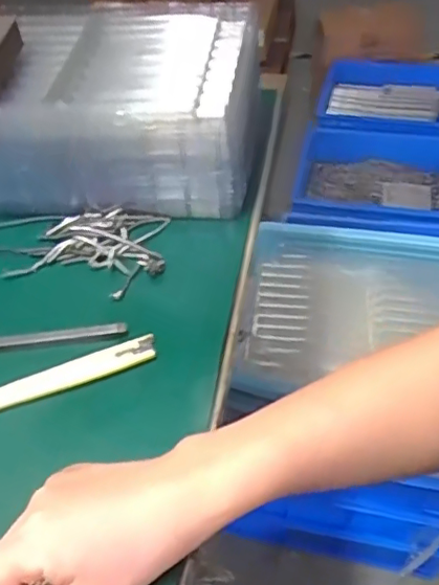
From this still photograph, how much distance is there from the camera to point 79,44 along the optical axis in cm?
50.3

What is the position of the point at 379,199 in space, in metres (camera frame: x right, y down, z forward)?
(0.372, -0.216, 1.499)

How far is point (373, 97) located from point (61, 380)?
1.435 meters

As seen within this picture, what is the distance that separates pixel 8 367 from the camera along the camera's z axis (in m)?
0.422

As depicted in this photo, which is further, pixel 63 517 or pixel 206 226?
pixel 206 226

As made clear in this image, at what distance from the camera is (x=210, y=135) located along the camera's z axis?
459 millimetres

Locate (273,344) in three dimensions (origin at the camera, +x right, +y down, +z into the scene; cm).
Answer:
(6.5, 6.3, 75.1)

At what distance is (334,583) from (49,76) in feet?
2.704

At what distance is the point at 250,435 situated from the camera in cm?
32.6

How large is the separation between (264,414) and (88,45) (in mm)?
340

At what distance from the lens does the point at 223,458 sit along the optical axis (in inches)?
12.25

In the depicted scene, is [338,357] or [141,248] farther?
[338,357]

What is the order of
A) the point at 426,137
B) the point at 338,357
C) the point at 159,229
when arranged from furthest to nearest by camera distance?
the point at 426,137 > the point at 338,357 > the point at 159,229

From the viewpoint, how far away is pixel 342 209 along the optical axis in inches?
53.70

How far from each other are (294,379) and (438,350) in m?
0.412

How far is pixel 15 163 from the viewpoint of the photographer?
50.1 cm

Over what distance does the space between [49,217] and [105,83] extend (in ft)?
0.400

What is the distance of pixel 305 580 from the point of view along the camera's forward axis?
0.947m

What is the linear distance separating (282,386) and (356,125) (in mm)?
963

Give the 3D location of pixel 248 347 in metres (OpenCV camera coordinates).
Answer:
(0.035, 0.068, 0.757)

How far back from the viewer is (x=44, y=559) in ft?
0.898

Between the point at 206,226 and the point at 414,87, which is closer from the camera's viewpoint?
the point at 206,226

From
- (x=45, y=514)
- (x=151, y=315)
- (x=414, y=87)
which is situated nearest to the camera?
(x=45, y=514)
